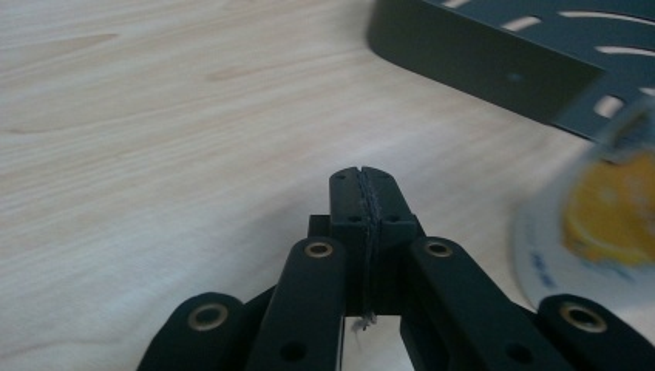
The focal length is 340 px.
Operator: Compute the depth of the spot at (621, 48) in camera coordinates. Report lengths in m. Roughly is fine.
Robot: roughly 0.23 metres
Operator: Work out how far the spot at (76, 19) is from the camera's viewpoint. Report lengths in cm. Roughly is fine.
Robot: roughly 19 centimetres
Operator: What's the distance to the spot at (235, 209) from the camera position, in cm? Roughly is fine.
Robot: roughly 14 centimetres
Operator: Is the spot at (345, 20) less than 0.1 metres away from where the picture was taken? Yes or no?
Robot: no
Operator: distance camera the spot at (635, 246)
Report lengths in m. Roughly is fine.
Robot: roughly 0.10 metres
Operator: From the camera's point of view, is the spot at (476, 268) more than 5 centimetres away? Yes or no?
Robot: yes
